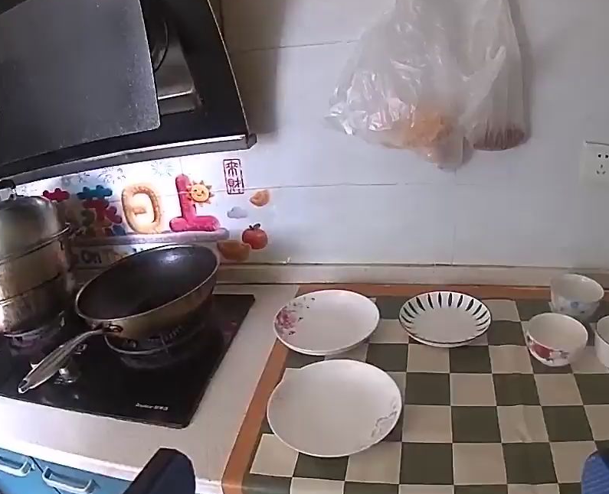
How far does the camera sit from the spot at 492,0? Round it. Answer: 28 inches
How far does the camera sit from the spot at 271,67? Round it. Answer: 34 inches
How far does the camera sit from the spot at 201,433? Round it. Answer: 27 inches
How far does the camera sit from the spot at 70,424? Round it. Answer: 29 inches
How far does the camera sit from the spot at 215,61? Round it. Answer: 30 inches
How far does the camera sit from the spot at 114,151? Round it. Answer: 33 inches
